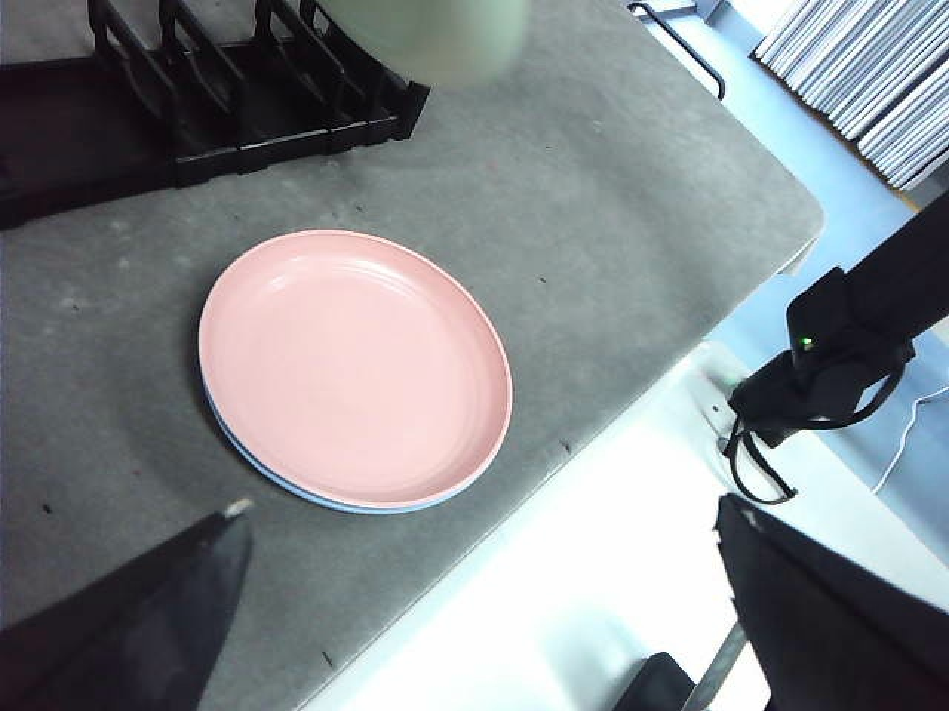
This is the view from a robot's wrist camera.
Imagine someone sliding the pink plate located at (358, 374) over to the dish rack located at (129, 119). Right or left, in the image?
left
if the fingers only open to 8cm, is the pink plate located at (358, 374) too wide for them? Reply YES or NO.
YES
As seen in the frame, should the pink plate located at (358, 374) be carried up or down to reach the dish rack located at (129, 119)?
up
